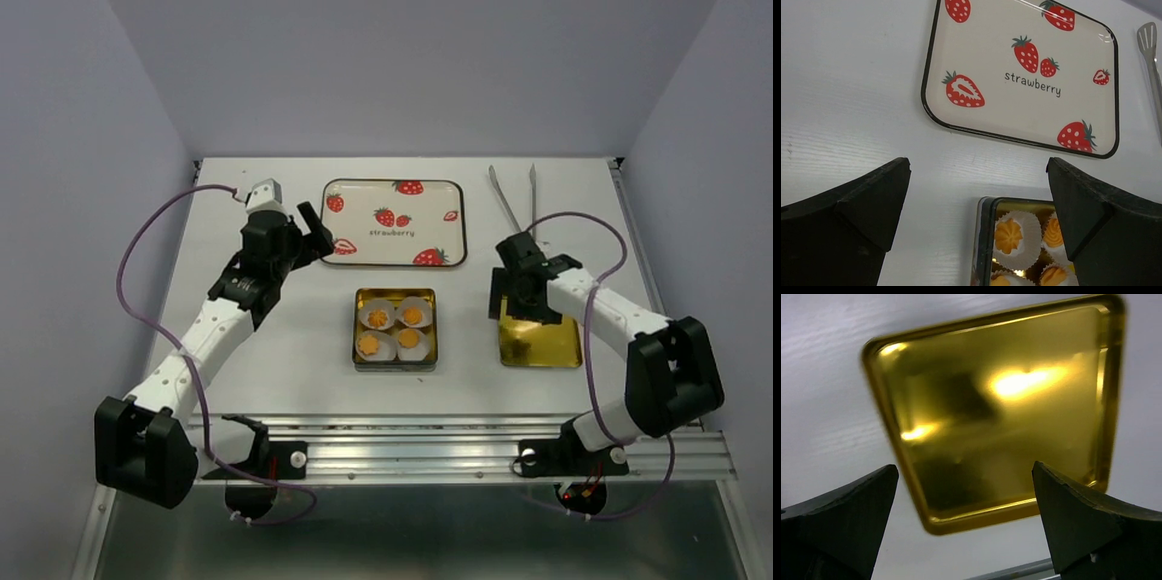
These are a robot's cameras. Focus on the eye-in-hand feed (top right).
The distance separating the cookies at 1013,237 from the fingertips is 23.4cm.
